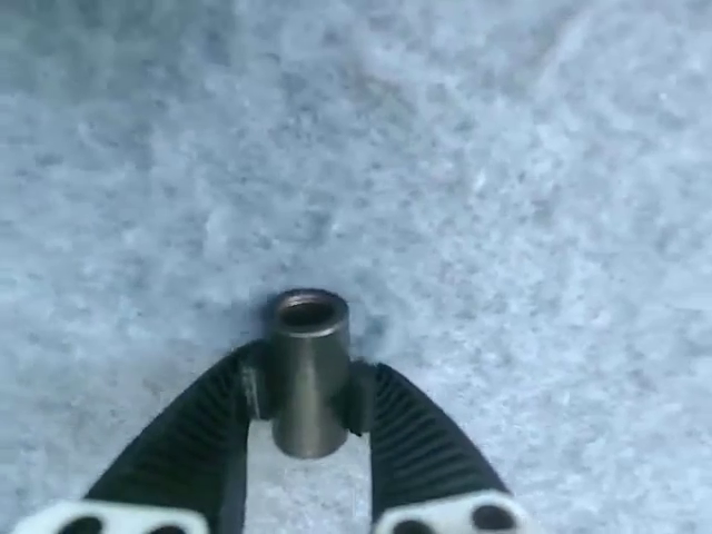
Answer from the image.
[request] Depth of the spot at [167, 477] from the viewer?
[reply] Approximately 3.3 inches
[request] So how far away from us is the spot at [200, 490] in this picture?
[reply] Approximately 3.2 inches
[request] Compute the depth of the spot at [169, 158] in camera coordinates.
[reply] Approximately 4.1 inches
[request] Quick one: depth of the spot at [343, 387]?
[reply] Approximately 4.5 inches
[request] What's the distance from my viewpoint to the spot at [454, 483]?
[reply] Approximately 3.4 inches
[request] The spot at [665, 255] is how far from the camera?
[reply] Approximately 4.4 inches
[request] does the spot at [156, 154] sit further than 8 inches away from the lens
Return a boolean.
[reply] False
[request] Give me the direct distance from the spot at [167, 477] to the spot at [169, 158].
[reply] Approximately 2.4 inches
